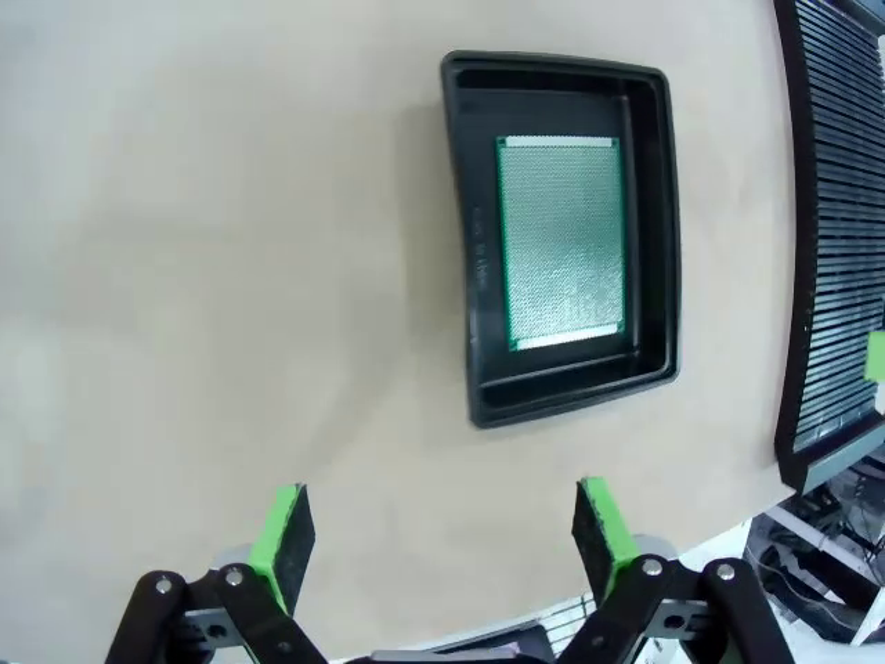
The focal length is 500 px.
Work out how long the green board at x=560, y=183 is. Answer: 0.120 metres
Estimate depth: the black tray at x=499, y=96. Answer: 0.249 metres
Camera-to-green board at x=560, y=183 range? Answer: 0.270 metres
